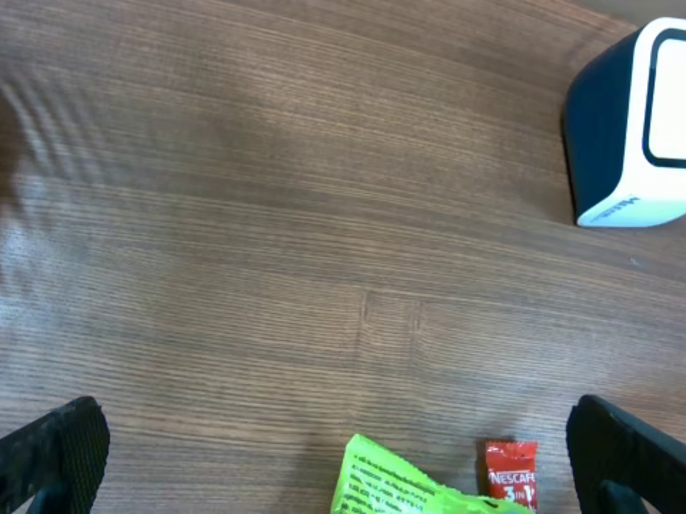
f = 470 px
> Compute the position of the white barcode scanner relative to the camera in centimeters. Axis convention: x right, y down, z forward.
(19.6, -9.6, 29.0)
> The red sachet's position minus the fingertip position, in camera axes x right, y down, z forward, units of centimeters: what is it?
(10.6, 9.0, 19.4)
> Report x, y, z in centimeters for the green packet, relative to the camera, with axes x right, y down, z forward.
(2.4, 12.1, 24.6)
